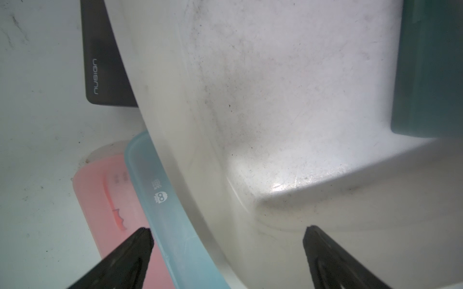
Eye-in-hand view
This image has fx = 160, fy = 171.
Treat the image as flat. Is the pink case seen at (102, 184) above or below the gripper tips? Above
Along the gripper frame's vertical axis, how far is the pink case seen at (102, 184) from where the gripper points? 2 centimetres down
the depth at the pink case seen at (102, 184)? About 16 centimetres
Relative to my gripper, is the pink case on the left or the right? Left
